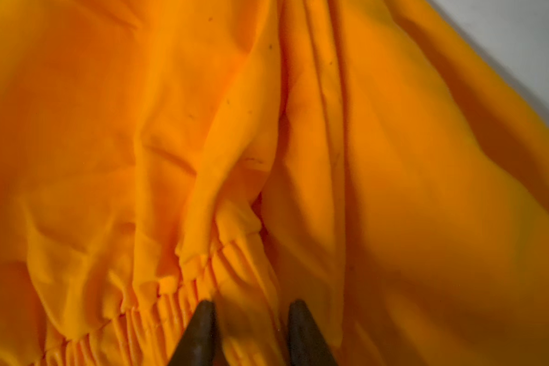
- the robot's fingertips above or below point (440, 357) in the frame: above
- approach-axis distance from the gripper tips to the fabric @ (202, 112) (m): 0.05
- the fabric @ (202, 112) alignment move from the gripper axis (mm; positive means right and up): (-17, 41)
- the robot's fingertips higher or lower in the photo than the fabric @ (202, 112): lower
